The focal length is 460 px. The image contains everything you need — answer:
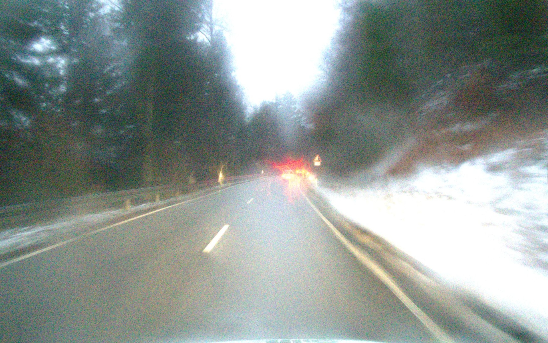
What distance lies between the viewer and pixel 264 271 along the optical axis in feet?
22.6

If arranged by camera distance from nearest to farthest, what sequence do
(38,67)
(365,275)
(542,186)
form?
1. (365,275)
2. (542,186)
3. (38,67)

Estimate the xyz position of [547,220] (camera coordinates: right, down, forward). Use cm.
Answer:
(450, 83, 771)

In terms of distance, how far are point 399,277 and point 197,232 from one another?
5.75 meters

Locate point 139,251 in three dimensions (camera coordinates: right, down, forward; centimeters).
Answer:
(-260, 146, 858)

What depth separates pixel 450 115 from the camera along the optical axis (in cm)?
2054

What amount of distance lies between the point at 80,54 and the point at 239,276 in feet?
65.7

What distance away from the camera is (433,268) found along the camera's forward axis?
6830mm

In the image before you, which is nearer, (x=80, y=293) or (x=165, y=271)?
(x=80, y=293)

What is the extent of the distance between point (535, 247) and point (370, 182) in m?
14.1

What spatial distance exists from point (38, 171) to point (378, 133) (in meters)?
18.9

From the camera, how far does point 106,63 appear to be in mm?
27912

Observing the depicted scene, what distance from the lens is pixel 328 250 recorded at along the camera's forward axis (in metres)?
8.69

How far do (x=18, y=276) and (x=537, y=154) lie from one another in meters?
9.96

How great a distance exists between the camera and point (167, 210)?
16.3m

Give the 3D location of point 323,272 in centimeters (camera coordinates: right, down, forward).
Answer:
(67, 148, 692)

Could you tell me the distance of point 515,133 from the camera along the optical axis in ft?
41.2

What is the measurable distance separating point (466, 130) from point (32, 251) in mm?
13164

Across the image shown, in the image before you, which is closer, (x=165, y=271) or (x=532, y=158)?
(x=165, y=271)

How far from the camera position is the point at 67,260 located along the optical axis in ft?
24.9

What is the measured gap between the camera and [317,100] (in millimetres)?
45051

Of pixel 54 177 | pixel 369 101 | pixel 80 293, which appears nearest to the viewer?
pixel 80 293

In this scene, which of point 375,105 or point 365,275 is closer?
point 365,275
